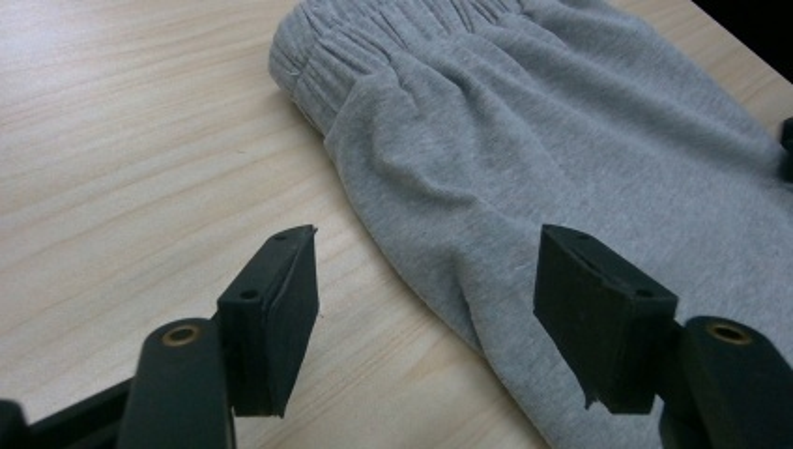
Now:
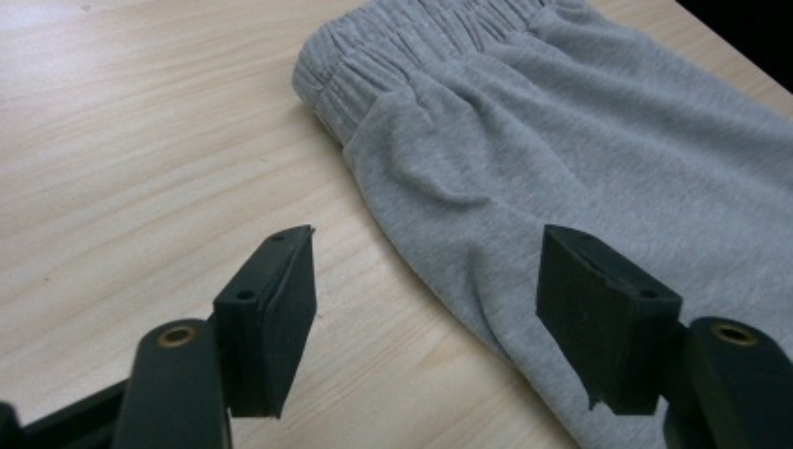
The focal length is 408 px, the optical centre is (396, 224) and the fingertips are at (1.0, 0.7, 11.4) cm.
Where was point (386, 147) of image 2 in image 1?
[366, 136]
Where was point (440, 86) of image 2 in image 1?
[426, 68]
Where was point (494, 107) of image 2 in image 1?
[485, 91]
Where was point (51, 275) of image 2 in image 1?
out of view
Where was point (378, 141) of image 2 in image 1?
[358, 129]
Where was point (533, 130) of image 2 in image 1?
[524, 120]
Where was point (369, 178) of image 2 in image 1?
[349, 171]
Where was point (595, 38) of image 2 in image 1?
[594, 24]
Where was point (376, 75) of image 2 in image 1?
[355, 57]
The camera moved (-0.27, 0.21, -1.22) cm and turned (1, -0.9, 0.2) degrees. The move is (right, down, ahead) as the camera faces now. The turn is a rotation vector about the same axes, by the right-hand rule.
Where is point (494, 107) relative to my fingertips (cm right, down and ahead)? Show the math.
Same point in image 1: (485, 91)
Lens distortion: small
With the camera's turn undone = (485, 91) rotated by (-1, 0.9, -0.2) degrees = (491, 98)
Parallax in y = 98 - 107 = -9 px, too small to triangulate
Depth ≈ 17.9 cm
Right of the camera = (x - centre x) · depth / focal length = (494 - 396) · 17.9 / 408 = 4.3 cm
Down from the camera = (y - centre y) · depth / focal length = (107 - 224) · 17.9 / 408 = -5.1 cm
From the fingertips = (right, down, depth) - fingertips = (4.3, -5.1, 17.9) - (1.0, 0.7, 11.4) = (3.3, -5.8, 6.5) cm
Between the fingers? no
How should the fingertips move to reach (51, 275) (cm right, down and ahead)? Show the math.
Same point in image 1: out of view, so can't triangulate
Depth ≈ 13.9 cm
Right of the camera ≈ -11.9 cm
Down from the camera ≈ 1.8 cm
From the fingertips = (right, down, depth) - fingertips = (-11.9, 1.8, 13.9) - (1.0, 0.7, 11.4) = (-12.9, 1.1, 2.5) cm
Between the fingers? no
